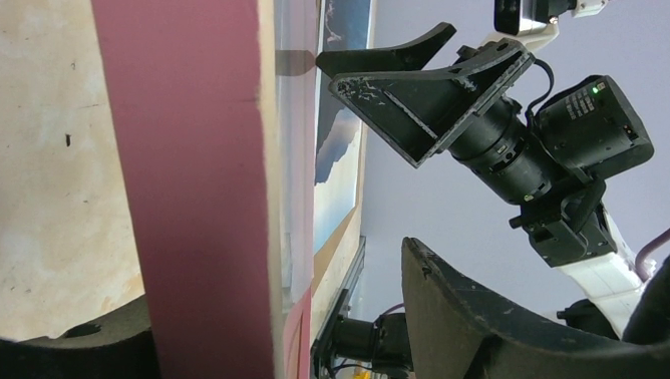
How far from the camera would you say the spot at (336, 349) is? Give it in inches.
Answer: 26.5 in from the camera.
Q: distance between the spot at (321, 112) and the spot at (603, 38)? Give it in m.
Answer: Approximately 0.597 m.
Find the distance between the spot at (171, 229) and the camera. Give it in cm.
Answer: Maybe 6.0 cm.
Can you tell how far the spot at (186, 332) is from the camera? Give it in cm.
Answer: It's about 6.5 cm away.
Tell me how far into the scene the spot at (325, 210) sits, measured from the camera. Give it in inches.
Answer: Maybe 22.2 in.
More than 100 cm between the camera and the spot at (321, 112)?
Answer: nope
